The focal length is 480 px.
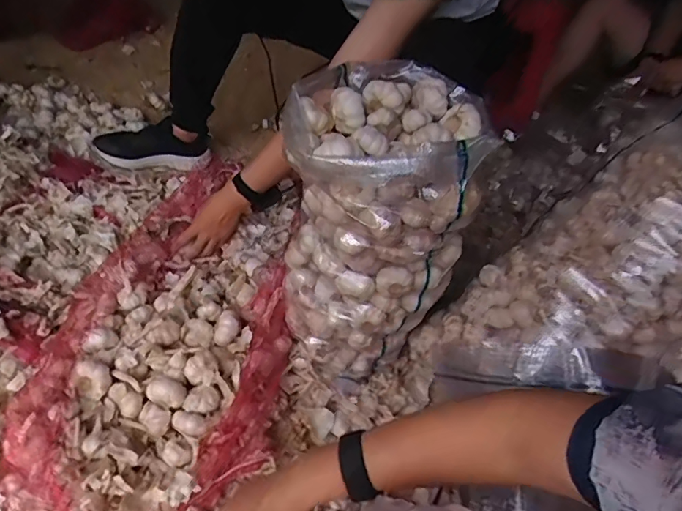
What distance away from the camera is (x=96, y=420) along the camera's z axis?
71.6 cm

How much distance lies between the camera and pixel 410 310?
32.34 inches

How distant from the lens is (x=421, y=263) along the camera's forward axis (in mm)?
771

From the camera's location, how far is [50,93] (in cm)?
142.5

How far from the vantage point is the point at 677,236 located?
0.748 m

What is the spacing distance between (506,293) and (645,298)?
0.689 ft

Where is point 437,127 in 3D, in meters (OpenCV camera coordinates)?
(0.140, -0.186, 0.700)

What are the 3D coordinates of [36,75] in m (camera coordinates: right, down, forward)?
(-1.042, -0.617, 1.648)

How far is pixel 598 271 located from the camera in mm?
787

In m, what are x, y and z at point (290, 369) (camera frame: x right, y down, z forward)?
(-0.092, 0.209, 0.890)

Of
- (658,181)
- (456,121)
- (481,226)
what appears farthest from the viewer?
(481,226)

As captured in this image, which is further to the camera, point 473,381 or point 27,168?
point 27,168

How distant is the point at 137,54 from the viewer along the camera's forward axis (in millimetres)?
1823

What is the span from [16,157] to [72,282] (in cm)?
39.9

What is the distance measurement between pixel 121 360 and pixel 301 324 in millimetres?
297

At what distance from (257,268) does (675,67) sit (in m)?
2.095

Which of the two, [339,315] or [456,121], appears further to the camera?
[339,315]

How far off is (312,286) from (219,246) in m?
0.285

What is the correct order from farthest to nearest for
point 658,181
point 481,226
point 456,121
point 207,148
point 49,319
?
point 481,226
point 207,148
point 49,319
point 658,181
point 456,121

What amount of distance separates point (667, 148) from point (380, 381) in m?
0.645

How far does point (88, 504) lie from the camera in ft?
2.094

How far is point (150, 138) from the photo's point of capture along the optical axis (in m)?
1.330

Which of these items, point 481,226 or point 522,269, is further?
point 481,226
